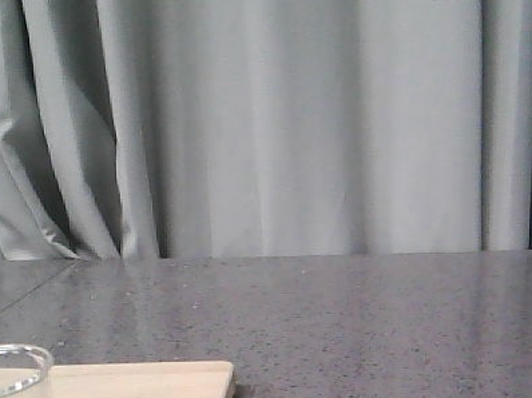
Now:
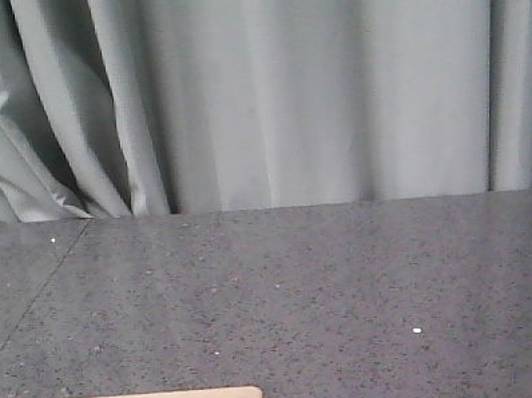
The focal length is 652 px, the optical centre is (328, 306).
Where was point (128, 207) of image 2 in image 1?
[118, 250]
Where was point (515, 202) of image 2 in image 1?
[509, 257]
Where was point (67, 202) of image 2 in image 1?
[56, 239]
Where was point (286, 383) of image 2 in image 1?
[262, 372]
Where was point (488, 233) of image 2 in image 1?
[482, 276]
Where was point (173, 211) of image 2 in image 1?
[162, 256]
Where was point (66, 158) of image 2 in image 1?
[61, 195]
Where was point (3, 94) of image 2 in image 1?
[8, 121]
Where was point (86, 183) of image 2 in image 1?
[78, 223]
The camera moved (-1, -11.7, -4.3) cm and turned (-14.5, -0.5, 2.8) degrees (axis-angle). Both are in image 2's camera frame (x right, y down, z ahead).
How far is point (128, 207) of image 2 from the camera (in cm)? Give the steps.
In image 1: (118, 250)
Lens distortion: small
Without the rotation = (118, 250) rotated by (14.5, 0.5, -2.8) degrees = (106, 88)
Parallax in y = 88 - 207 = -119 px
Pixels from centre = 88 - 306 = -218 px
Depth = (focal length × move down - pixels from centre × move ahead) / parallax = (652 × (-11.7) - (-218) × (-4.3)) / (-119) = (-7628.4 - 937.4) / (-119) = -8565.8 / (-119) = 72.0 cm
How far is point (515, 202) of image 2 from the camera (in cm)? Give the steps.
In image 1: (509, 257)
Lens distortion: small
Without the rotation = (509, 257) rotated by (14.5, 0.5, -2.8) degrees = (518, 74)
Parallax in y = 74 - 202 = -128 px
Pixels from centre = 74 - 306 = -232 px
Depth = (focal length × move down - pixels from centre × move ahead) / parallax = (652 × (-11.7) - (-232) × (-4.3)) / (-128) = (-7628.4 - 997.6) / (-128) = -8626 / (-128) = 67.4 cm
